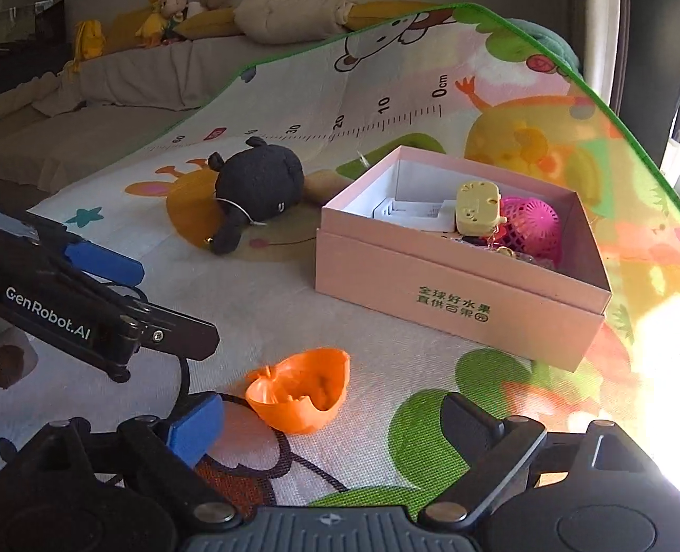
Which has the larger depth value, the spot at pixel (x=575, y=380) or the spot at pixel (x=200, y=94)?
(a) the spot at pixel (x=200, y=94) (b) the spot at pixel (x=575, y=380)
Answer: a
Between the spot at pixel (x=437, y=60) and the spot at pixel (x=357, y=309), what's the distance?
(a) 145.0cm (b) 46.4cm (c) 82.0cm (d) 26.2cm
Answer: b
The spot at pixel (x=437, y=60) and the spot at pixel (x=146, y=61): which one is nearer to the camera?
(a) the spot at pixel (x=437, y=60) (b) the spot at pixel (x=146, y=61)
Answer: a
distance camera the spot at pixel (x=357, y=309)
(a) 27.3cm (b) 6.5cm (c) 10.5cm (d) 17.0cm
Answer: a
distance from camera to the spot at pixel (x=604, y=118)?
(a) 38.0cm (b) 77.1cm
Answer: a
